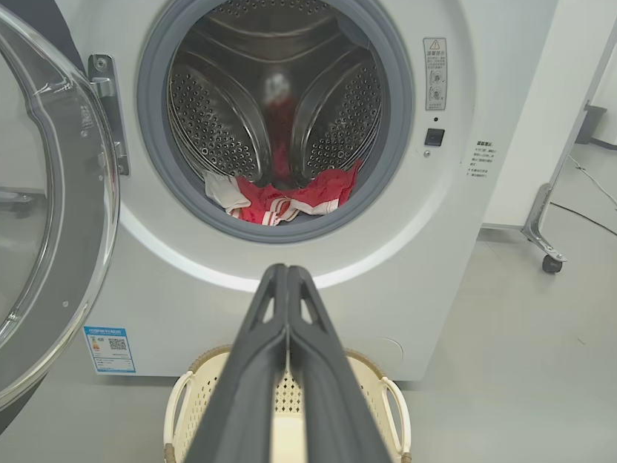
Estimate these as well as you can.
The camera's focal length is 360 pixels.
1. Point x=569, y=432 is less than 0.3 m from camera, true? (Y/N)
N
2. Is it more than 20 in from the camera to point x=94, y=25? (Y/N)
N
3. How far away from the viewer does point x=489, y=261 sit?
1176 mm
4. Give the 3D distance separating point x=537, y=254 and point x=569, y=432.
744 mm
